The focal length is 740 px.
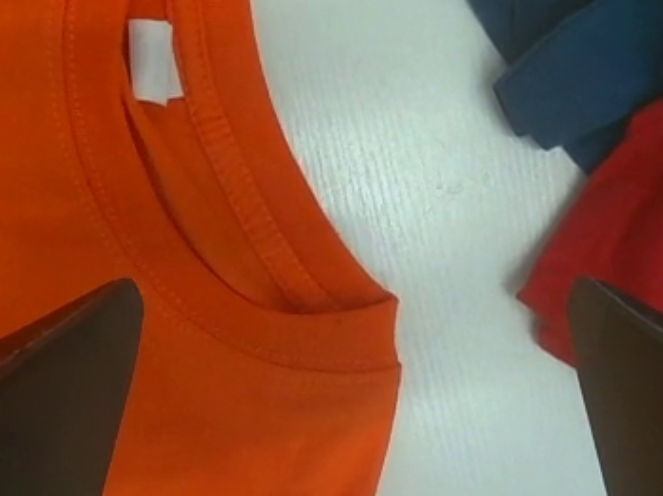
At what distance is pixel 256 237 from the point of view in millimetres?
248

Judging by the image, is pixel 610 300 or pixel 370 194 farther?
pixel 370 194

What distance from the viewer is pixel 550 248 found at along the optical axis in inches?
10.50

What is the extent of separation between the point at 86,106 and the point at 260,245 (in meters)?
0.07

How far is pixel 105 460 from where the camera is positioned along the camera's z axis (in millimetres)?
134

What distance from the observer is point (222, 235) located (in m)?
0.25

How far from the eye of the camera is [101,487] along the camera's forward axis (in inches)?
5.22

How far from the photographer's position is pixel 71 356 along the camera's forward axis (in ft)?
0.38

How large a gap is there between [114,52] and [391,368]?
0.14 meters

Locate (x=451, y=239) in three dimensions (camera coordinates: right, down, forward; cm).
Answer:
(4.4, -0.3, 26.8)

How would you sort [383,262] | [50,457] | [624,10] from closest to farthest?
[50,457]
[624,10]
[383,262]

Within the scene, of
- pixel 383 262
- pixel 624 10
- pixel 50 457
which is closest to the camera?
pixel 50 457

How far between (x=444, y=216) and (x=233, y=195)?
0.250 ft

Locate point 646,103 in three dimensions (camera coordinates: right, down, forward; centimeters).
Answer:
(10.6, -4.9, 24.3)

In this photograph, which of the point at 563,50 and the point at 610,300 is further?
the point at 563,50

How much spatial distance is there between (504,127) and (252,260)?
10.3cm

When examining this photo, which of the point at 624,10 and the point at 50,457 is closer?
the point at 50,457

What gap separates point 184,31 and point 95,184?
0.06 m

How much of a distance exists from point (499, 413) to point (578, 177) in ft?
0.31

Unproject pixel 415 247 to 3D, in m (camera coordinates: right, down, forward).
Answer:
(0.030, -0.001, 0.265)

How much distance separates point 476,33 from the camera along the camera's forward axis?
26.2 centimetres

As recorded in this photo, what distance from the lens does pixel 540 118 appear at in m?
0.25

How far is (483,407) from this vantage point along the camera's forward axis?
0.28 metres
